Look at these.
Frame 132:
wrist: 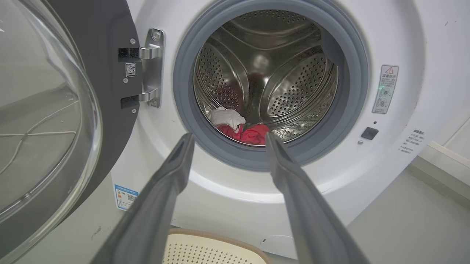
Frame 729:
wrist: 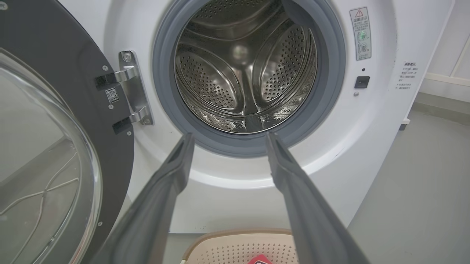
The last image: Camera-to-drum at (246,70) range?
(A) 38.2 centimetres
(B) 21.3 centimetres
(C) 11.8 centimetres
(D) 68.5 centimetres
(D) 68.5 centimetres

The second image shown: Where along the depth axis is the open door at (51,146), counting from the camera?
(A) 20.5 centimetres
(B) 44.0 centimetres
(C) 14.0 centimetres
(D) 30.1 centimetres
(A) 20.5 centimetres

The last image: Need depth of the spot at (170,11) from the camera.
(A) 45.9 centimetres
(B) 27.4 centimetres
(B) 27.4 centimetres

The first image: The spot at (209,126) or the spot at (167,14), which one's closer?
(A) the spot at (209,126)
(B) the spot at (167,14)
(B) the spot at (167,14)

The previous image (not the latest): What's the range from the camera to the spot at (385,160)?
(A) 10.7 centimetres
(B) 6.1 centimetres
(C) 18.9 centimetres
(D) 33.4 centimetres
(D) 33.4 centimetres

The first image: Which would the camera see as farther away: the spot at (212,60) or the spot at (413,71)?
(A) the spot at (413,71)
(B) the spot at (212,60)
(B) the spot at (212,60)

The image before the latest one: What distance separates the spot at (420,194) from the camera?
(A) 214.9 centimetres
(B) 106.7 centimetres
(B) 106.7 centimetres

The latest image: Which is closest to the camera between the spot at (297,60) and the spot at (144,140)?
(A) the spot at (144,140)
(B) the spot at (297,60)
(A) the spot at (144,140)

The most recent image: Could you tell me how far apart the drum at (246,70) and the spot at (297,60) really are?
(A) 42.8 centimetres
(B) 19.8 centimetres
(B) 19.8 centimetres

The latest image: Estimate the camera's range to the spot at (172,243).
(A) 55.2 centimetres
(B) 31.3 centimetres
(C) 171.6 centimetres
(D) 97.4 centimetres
(A) 55.2 centimetres

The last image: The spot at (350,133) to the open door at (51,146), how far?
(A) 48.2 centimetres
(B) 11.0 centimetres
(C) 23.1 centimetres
(A) 48.2 centimetres

